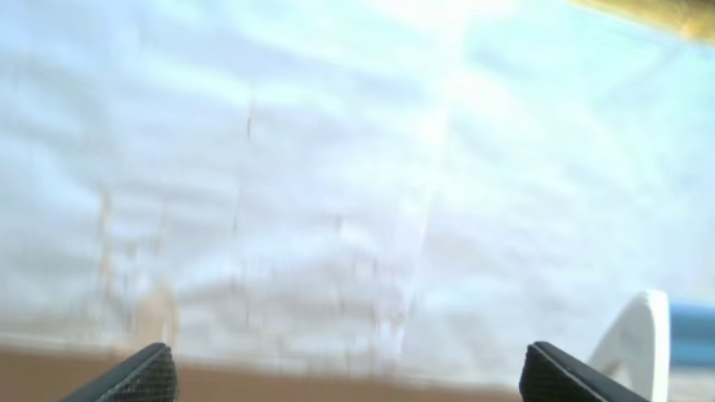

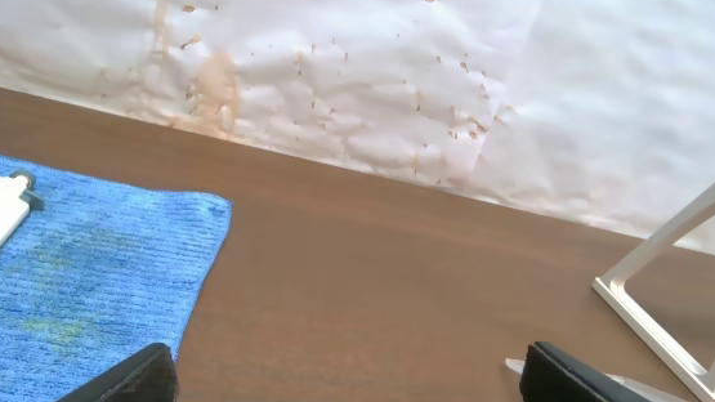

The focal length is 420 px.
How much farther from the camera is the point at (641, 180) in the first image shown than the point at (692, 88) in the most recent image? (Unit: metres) 0.135 meters
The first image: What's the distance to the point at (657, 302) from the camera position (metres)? 0.433 meters
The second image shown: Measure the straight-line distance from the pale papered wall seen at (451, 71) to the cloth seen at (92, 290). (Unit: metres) 0.491 meters
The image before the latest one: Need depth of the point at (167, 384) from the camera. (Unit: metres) 0.094 meters
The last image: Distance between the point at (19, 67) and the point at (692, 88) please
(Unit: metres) 0.923 meters
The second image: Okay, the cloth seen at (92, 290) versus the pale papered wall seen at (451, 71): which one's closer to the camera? the cloth
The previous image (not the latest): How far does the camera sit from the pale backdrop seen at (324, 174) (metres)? 0.630 meters
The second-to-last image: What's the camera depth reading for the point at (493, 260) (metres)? 0.712 meters
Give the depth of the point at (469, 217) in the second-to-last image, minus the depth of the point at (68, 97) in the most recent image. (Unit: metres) 0.145 meters
